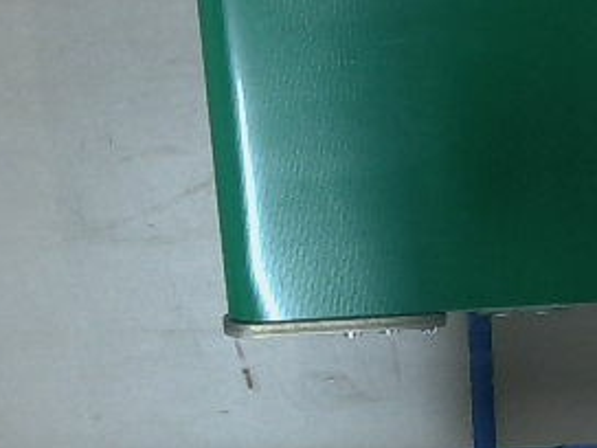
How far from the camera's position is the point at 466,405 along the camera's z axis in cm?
44.1

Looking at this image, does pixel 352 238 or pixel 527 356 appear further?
pixel 527 356

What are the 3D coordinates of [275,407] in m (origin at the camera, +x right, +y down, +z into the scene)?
(-0.010, 0.080, 0.451)

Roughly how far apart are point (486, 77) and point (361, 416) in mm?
173

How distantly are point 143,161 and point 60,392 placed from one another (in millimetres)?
110

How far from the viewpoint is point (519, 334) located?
43.3 cm

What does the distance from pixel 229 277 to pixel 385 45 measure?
100mm

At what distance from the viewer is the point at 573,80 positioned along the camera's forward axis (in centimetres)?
34.3

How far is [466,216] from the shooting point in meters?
0.35

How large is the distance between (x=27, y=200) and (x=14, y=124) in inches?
1.30

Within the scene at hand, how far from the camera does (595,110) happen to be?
13.52 inches

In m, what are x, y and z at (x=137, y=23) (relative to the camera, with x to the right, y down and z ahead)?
(-0.066, -0.083, 0.426)

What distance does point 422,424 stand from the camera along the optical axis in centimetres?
44.5

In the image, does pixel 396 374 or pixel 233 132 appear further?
pixel 396 374

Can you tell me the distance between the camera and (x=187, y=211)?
43.9 centimetres

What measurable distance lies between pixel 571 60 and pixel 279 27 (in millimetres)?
101

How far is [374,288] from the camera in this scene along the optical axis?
360 millimetres

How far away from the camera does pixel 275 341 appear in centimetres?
44.6

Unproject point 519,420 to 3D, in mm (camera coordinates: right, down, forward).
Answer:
(96, 86, 440)
